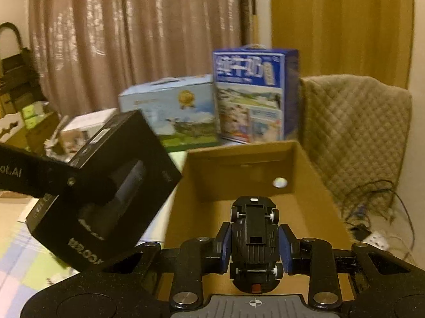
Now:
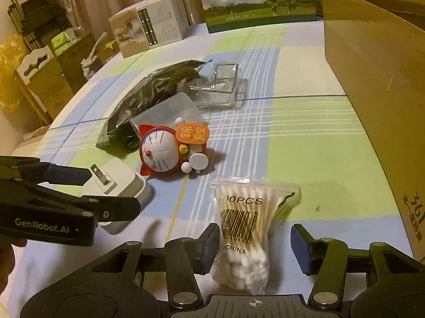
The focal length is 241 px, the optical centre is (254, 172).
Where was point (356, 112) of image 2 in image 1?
hidden
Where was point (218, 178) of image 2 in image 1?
hidden
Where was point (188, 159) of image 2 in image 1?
hidden
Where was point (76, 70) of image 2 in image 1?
[40, 148]
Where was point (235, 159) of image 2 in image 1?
hidden
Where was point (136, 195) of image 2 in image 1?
hidden
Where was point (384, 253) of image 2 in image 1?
on the gripper
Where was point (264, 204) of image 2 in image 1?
out of view
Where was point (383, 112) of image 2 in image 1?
hidden
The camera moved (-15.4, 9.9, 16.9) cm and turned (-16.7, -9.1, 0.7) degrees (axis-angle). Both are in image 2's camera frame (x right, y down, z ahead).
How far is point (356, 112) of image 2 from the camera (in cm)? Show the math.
Same point in image 1: hidden, so can't triangulate
Depth ~ 24.7 cm
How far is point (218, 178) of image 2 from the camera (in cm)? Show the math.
Same point in image 1: hidden, so can't triangulate
Depth ~ 21.7 cm
